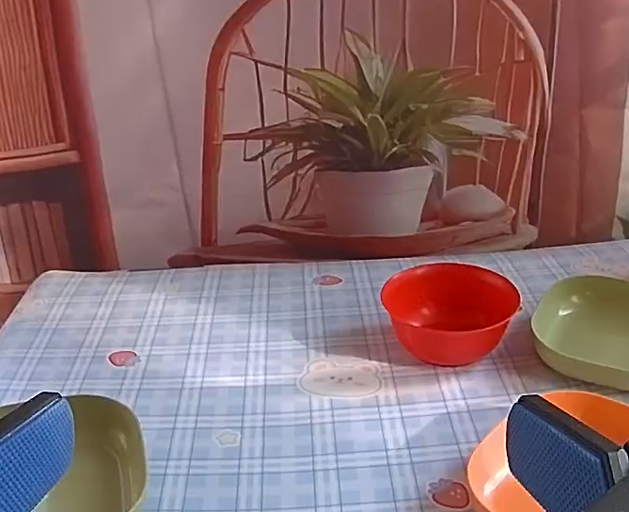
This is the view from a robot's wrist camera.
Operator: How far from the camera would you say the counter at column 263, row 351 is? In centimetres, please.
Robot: 61.6
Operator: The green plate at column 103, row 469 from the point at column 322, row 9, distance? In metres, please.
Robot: 0.530
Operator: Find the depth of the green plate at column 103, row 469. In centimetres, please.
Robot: 47.6
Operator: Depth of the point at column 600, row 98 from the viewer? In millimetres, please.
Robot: 824
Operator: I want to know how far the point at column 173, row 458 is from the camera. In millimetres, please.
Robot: 491
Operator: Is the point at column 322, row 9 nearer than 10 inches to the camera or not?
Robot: Nope.
